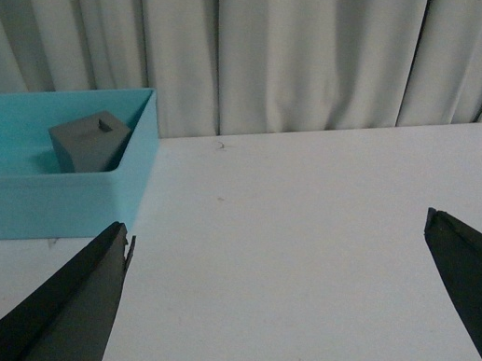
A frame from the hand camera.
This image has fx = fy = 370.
Operator: Which vertical edge of the frame is the closest one to the recessed cube at (89, 144), right or left?
A: right
B: left
Robot: B
Operator: Should a rope on the recessed cube at (89, 144) be pulled leftwards to centre it in the frame?
A: yes
B: no
Robot: B
